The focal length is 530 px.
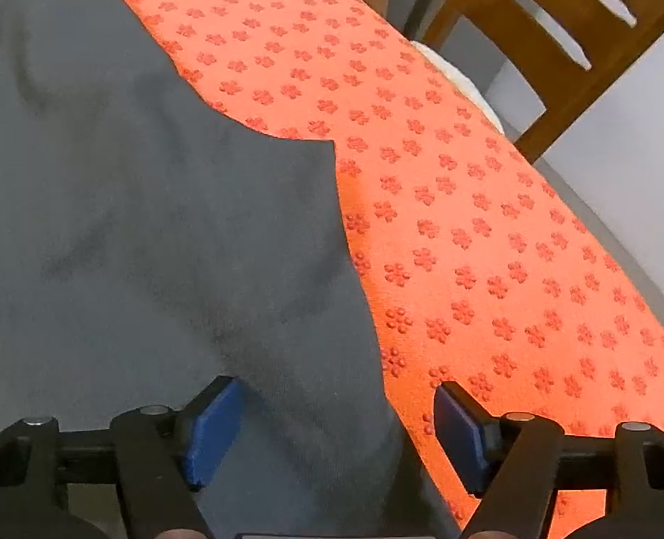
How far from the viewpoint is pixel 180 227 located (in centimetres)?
17.1

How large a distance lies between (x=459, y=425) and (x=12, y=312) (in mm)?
128

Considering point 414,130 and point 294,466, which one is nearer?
point 294,466

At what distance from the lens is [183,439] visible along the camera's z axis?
94mm

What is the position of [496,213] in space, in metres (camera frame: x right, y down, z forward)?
(0.086, -0.029, 0.270)

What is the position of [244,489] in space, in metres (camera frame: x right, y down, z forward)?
(-0.024, 0.061, 0.138)

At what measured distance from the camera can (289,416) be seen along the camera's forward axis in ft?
0.49

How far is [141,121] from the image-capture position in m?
0.19

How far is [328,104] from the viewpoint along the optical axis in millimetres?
277

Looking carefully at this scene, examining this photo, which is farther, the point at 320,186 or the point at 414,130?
the point at 414,130

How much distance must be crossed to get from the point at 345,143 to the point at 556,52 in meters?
0.72

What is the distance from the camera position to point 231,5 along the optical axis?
1.015 ft

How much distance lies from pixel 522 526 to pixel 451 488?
12.2cm

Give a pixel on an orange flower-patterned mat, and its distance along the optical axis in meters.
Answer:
(453, 193), 0.268 meters

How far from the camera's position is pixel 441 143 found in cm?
28.9

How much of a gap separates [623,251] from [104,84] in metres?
1.65

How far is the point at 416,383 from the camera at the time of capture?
7.74 inches

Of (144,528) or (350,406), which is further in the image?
(350,406)
